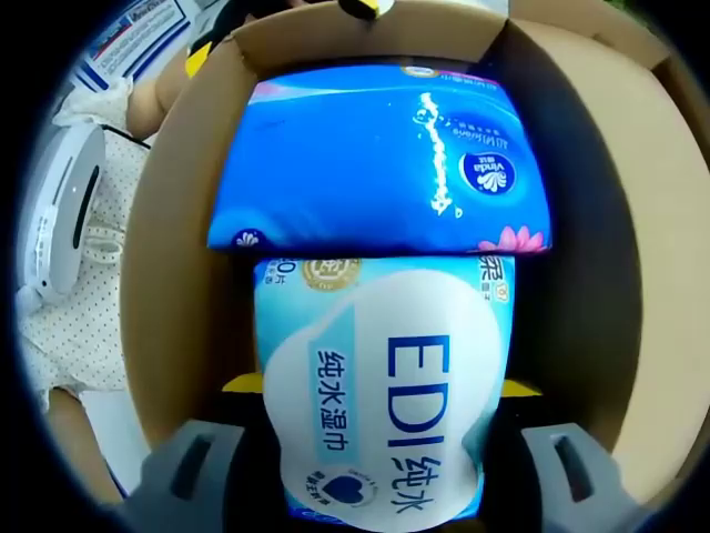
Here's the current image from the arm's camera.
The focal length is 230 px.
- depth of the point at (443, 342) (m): 0.065
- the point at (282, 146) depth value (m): 0.074
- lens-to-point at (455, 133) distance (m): 0.072
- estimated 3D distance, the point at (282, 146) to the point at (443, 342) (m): 0.088
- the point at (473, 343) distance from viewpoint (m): 0.065
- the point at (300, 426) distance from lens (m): 0.060
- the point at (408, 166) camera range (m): 0.071
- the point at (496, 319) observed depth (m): 0.067
